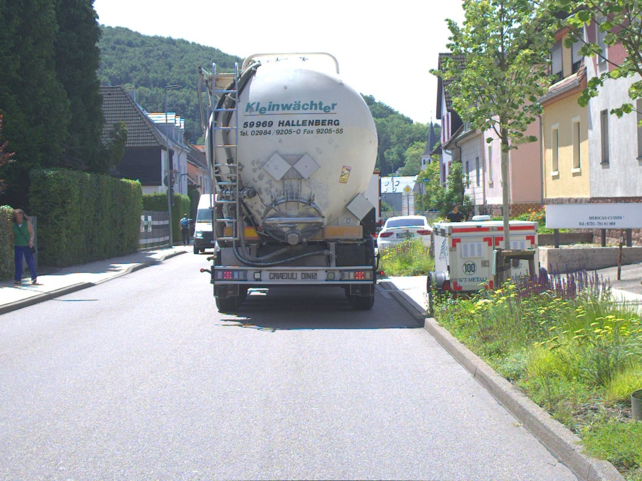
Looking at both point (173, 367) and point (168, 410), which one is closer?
point (168, 410)

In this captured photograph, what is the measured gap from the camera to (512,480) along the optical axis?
26.3ft

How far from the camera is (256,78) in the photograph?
19424mm

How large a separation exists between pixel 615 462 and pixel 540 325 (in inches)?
269

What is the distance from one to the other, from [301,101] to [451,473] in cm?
1146

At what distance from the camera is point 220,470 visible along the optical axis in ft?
27.4

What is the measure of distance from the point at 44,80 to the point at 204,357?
28260 millimetres

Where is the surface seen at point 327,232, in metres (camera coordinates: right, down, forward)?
(0.09, -0.11, 19.43)

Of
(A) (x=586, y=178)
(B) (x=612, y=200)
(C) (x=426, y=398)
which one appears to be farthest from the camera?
(A) (x=586, y=178)

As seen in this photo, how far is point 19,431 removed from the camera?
9818 mm

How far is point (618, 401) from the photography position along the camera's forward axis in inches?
392

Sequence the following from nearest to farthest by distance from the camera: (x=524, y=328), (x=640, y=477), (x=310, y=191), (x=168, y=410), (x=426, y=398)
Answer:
1. (x=640, y=477)
2. (x=168, y=410)
3. (x=426, y=398)
4. (x=524, y=328)
5. (x=310, y=191)

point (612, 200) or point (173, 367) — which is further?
point (612, 200)

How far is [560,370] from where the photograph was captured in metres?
11.4

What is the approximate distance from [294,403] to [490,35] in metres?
7.36

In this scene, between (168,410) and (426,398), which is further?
(426,398)

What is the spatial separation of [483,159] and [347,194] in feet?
165

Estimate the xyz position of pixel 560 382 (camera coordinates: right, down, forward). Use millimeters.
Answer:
(1959, 1150, 11228)

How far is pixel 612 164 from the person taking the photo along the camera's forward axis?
127ft

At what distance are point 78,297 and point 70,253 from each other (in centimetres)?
1182

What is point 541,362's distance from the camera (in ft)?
38.0

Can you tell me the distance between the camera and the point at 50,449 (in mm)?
8994

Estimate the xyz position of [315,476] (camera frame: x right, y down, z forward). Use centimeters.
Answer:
(-3, 138, 809)
